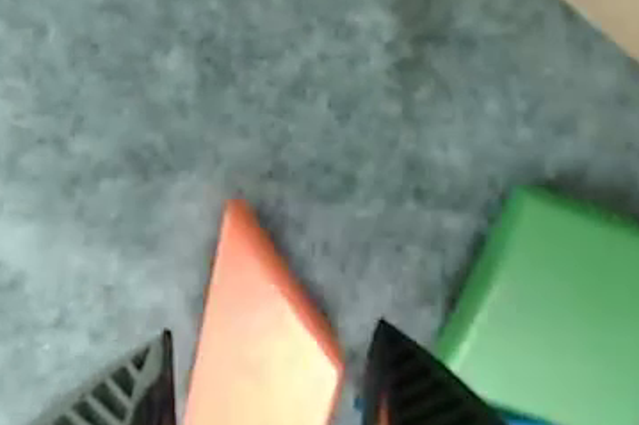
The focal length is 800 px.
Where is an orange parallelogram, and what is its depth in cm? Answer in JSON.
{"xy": [260, 383], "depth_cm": 14.8}
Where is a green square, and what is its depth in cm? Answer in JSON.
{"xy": [582, 313], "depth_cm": 13.6}
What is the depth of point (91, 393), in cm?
11.1
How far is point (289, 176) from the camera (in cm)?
13.9
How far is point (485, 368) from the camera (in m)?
0.14
